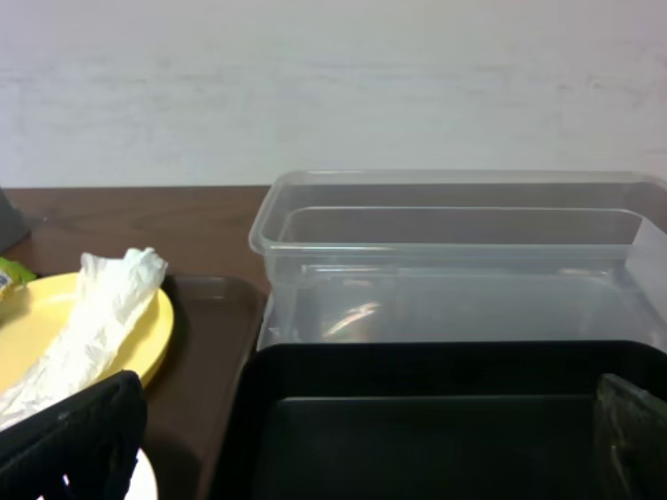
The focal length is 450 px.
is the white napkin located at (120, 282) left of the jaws yes
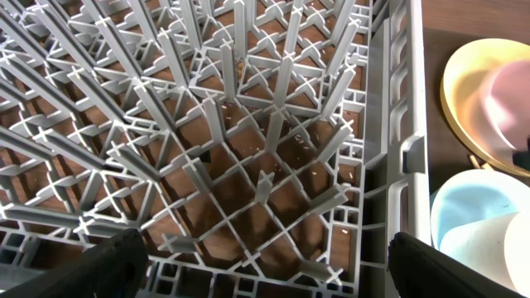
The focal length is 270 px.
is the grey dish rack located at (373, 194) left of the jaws no
